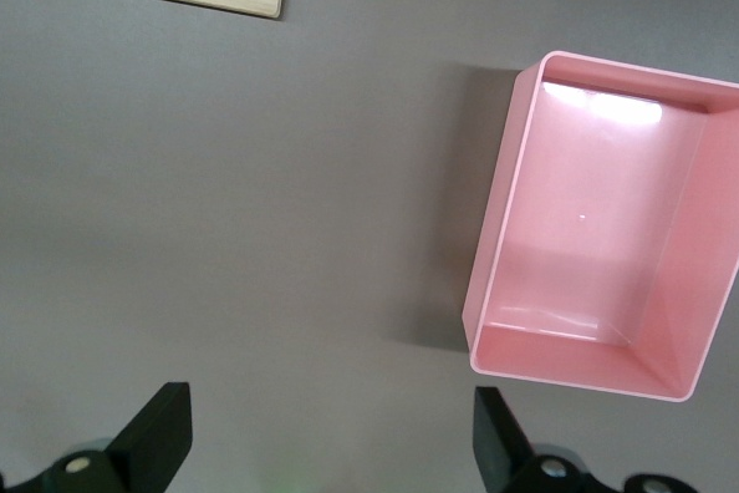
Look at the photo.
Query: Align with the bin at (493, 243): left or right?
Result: Right
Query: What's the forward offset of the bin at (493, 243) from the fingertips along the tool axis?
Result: Roughly 0.319 m
